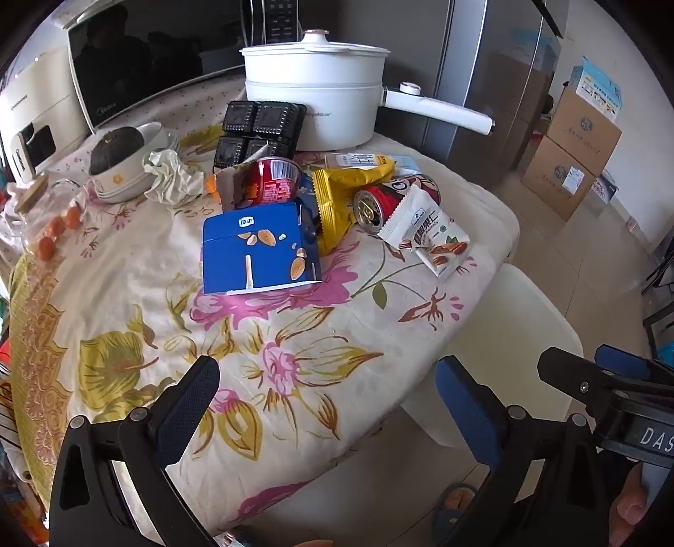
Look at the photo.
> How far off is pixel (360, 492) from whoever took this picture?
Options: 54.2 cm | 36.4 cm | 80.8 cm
36.4 cm
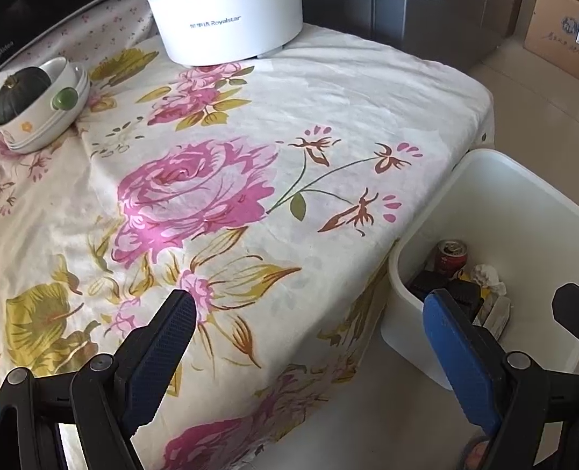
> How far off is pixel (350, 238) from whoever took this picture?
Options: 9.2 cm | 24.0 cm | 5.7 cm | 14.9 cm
24.0 cm
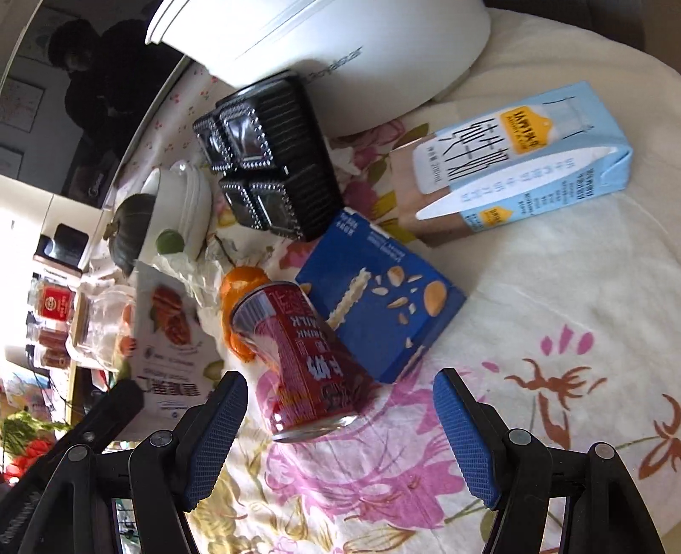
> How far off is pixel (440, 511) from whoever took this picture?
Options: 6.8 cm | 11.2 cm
11.2 cm
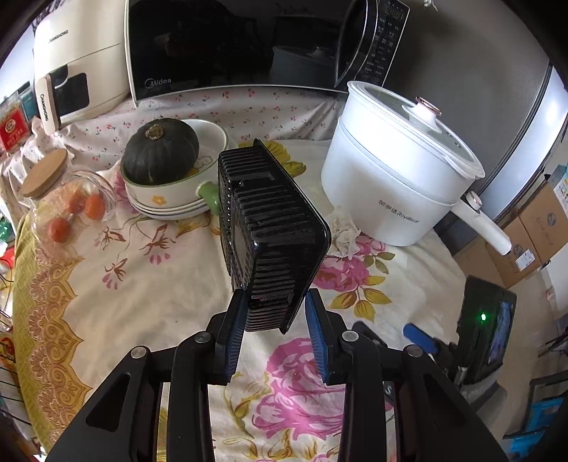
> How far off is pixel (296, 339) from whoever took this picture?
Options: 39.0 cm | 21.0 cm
21.0 cm
